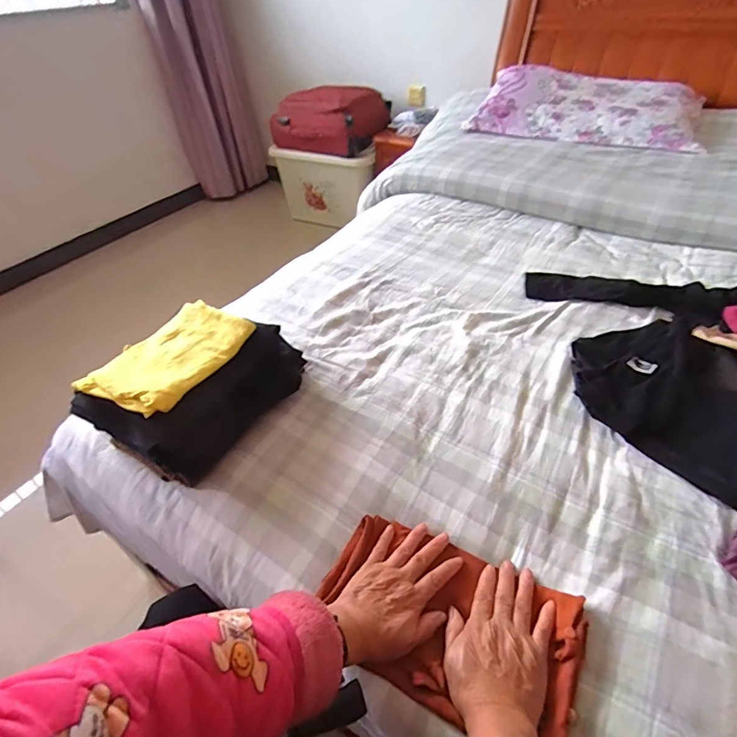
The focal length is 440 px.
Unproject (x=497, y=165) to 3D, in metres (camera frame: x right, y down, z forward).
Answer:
(0.392, -0.618, 1.350)

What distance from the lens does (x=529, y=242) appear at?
3.674ft

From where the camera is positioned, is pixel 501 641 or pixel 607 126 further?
pixel 607 126

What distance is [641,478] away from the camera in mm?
584

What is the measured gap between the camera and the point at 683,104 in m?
1.49

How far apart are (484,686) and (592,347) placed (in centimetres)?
55.8

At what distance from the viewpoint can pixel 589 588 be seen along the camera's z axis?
0.49 meters

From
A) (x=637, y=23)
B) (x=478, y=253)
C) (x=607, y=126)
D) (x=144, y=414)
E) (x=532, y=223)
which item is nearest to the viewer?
(x=144, y=414)

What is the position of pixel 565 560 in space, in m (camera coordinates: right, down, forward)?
(0.229, 0.224, 0.516)

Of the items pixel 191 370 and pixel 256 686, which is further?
pixel 191 370

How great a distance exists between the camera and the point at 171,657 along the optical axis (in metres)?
0.30

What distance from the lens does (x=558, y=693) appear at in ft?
1.38

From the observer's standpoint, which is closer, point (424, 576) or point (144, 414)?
point (424, 576)

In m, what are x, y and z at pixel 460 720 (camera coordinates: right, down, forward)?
(0.086, 0.332, 0.419)

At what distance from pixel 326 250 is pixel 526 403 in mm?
681

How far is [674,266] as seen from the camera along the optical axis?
101.5 cm

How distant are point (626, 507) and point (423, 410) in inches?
11.54

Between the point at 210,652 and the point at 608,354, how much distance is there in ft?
2.34

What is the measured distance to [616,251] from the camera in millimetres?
1079

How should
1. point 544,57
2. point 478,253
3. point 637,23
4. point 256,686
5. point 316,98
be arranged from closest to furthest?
1. point 256,686
2. point 478,253
3. point 637,23
4. point 544,57
5. point 316,98

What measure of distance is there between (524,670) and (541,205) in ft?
3.74

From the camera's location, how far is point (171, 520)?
603 mm

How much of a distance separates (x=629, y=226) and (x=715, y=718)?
1.05m
